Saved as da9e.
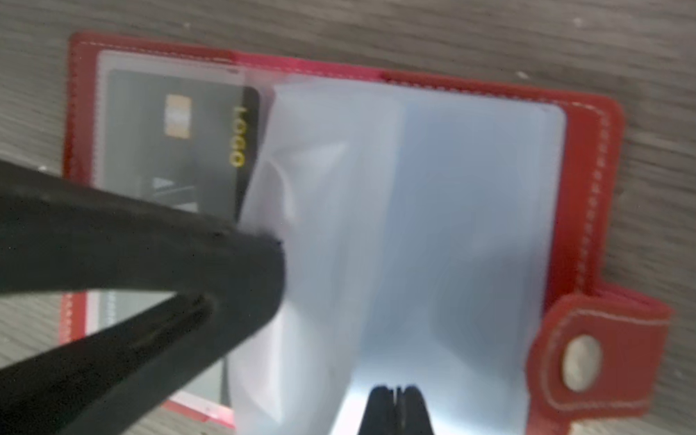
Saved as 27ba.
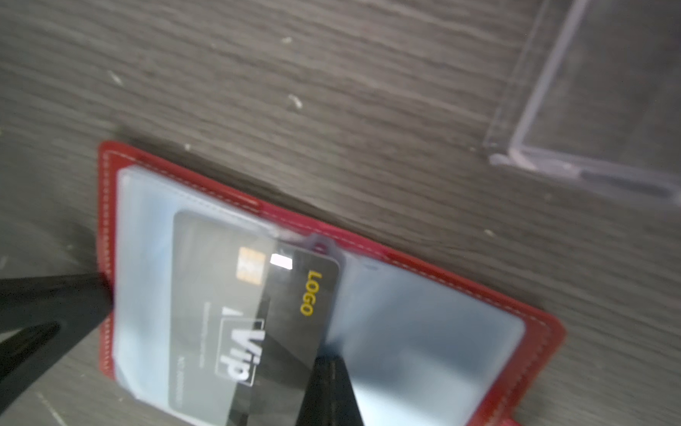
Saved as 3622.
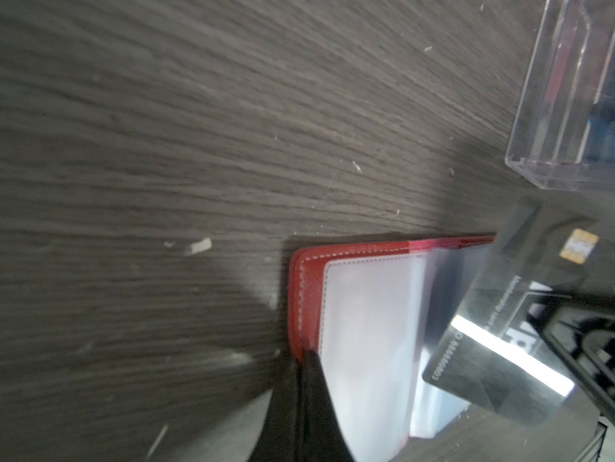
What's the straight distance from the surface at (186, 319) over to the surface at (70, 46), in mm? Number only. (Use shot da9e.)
106
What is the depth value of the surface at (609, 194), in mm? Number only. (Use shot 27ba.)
71
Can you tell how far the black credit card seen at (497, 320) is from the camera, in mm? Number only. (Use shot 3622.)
108
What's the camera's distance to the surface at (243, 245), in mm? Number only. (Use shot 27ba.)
82
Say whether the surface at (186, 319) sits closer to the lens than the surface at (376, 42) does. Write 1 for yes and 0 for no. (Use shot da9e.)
1
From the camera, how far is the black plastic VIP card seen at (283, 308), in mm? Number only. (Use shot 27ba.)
84
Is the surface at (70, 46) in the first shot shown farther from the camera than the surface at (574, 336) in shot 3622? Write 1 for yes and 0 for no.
1
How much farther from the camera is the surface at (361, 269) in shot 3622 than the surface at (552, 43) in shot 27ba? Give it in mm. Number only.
38
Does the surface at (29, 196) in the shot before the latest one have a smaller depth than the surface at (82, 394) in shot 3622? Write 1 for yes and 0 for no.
0
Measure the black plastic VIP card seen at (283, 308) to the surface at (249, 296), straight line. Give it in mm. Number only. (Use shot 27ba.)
12
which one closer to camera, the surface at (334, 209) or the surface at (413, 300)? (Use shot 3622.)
surface at (334, 209)
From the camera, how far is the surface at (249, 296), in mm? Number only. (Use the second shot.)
85
